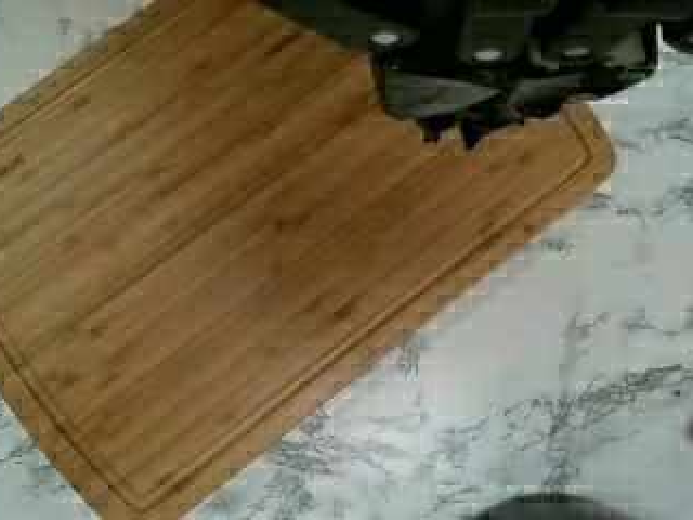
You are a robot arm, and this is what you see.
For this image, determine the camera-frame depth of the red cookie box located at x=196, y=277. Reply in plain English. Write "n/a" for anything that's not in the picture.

n/a

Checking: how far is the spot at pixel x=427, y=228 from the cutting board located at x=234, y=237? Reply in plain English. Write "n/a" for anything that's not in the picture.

roughly 127 millimeters

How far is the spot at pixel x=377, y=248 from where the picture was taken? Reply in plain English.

The spot at pixel x=377, y=248 sits about 436 millimeters away.

